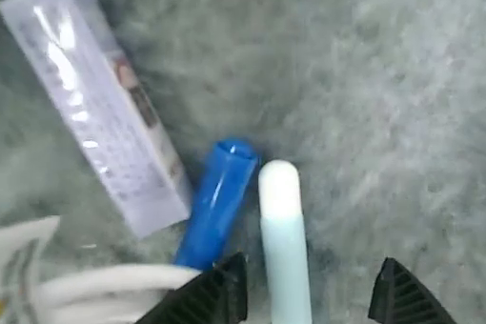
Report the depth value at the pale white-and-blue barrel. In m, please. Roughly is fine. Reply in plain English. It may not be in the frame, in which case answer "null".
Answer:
The pale white-and-blue barrel lies at roughly 0.12 metres from the camera.
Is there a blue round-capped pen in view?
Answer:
yep
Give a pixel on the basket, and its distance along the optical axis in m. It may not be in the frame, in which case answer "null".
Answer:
null
